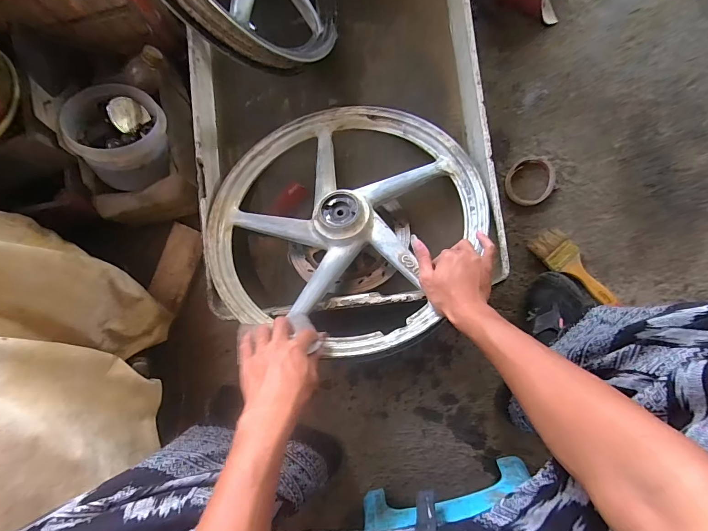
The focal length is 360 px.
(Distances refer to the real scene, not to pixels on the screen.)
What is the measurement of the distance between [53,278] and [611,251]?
899 mm

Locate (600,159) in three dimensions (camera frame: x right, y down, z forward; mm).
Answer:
(443, -190, 661)

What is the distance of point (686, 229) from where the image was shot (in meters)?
0.650

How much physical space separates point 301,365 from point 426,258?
22.4cm

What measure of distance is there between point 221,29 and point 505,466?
79.3 centimetres

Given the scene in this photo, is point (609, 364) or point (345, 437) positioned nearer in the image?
point (609, 364)

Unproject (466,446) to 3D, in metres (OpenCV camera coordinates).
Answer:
(0.202, 0.328, 0.641)

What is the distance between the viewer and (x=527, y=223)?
26.33 inches

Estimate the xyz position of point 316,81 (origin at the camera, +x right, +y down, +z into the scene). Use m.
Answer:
(-0.083, -0.401, 0.809)

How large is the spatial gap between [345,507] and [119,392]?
453 millimetres

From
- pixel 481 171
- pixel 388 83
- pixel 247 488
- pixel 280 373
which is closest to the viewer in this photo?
pixel 247 488

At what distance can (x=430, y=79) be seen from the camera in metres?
0.774

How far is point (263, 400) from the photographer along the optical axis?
368mm

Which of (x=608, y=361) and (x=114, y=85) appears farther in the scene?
(x=114, y=85)

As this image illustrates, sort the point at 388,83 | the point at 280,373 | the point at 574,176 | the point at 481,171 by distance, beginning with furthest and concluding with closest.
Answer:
the point at 388,83, the point at 574,176, the point at 481,171, the point at 280,373

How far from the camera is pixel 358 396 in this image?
0.678 metres

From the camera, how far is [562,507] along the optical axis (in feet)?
1.125

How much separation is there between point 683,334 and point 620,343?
0.260ft

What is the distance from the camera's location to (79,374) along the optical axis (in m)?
0.499

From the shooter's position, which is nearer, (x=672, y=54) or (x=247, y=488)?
(x=247, y=488)

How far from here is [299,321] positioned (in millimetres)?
512

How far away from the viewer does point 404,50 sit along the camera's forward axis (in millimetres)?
762

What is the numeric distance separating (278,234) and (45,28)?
544 millimetres
